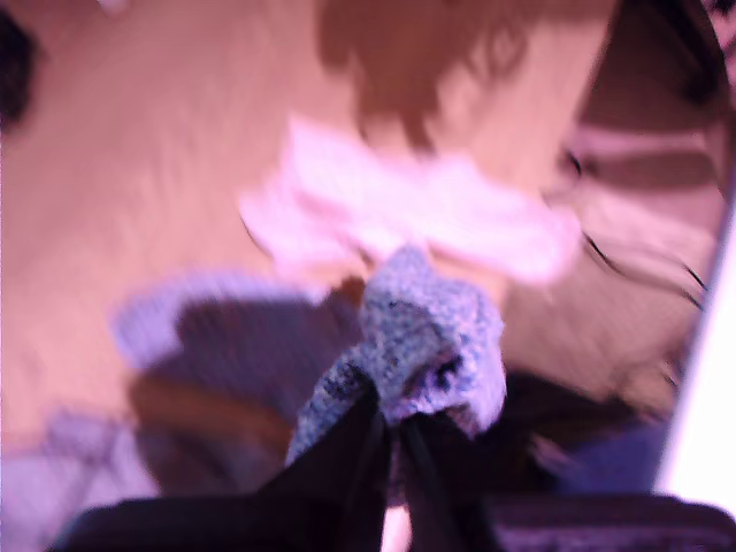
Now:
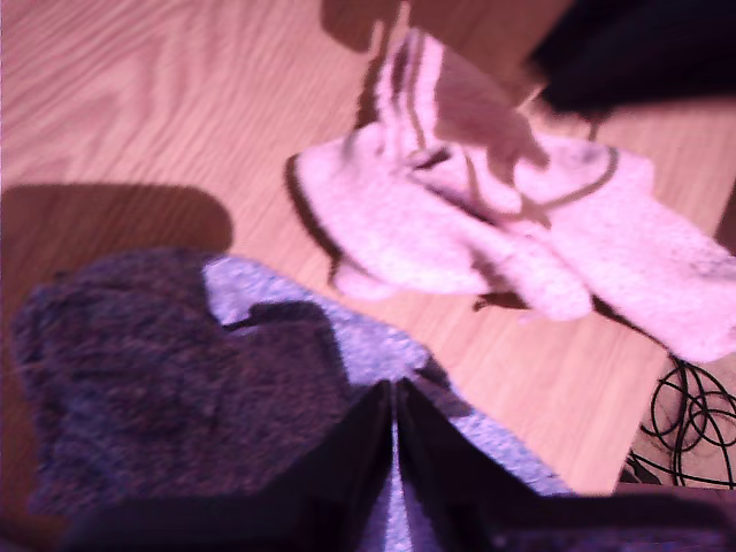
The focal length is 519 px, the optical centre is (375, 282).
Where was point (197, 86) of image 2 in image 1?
[185, 176]
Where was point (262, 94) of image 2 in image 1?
[223, 172]
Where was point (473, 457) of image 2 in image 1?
on the gripper
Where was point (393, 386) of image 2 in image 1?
on the gripper
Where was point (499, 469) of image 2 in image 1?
on the gripper
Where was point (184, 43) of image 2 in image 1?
[176, 154]
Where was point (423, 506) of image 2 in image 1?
on the gripper
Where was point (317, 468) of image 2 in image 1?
on the gripper
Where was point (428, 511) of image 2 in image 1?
on the gripper
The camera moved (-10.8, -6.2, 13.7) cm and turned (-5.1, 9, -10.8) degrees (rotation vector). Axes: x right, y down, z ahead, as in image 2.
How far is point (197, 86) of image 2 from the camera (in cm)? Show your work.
Same point in image 1: (185, 176)
Lens distortion: small
Without the rotation = (185, 176) rotated by (5.1, -9, 10.8) degrees = (111, 72)
Parallax in x = 111 - 197 = -86 px
Pixels from centre = 111 - 375 = -264 px
Depth = (focal length * move right - pixels from centre * move ahead) / parallax = (519 * (-10.8) - (-264) * 13.7) / (-86) = (-5605.2 - (-3616.8)) / (-86) = -1988.4 / (-86) = 23.1 cm
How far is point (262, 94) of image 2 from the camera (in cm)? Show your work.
Same point in image 1: (223, 172)
Lens distortion: small
Without the rotation = (223, 172) rotated by (5.1, -9, 10.8) degrees = (155, 78)
Parallax in x = 155 - 262 = -107 px
Pixels from centre = 155 - 375 = -220 px
Depth = (focal length * move right - pixels from centre * move ahead) / parallax = (519 * (-10.8) - (-220) * 13.7) / (-107) = (-5605.2 - (-3014)) / (-107) = -2591.2 / (-107) = 24.2 cm
